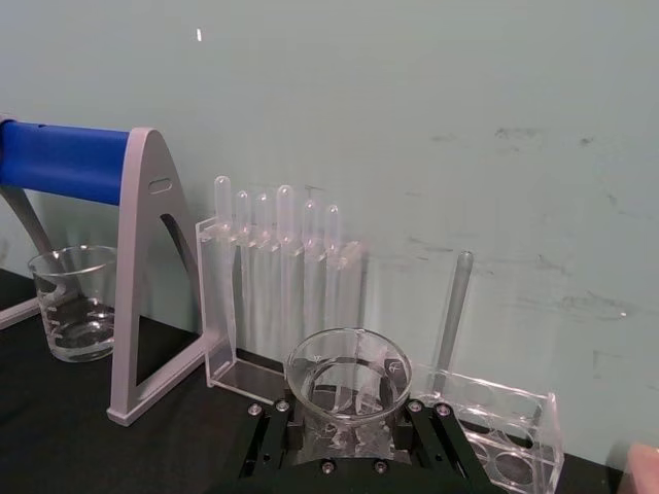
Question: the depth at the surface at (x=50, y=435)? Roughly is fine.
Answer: 0.37 m

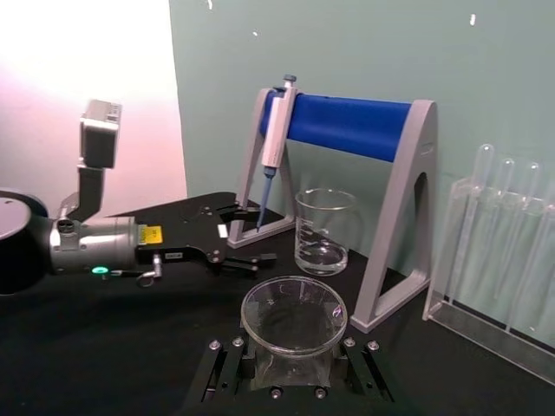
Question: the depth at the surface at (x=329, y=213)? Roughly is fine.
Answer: 0.49 m

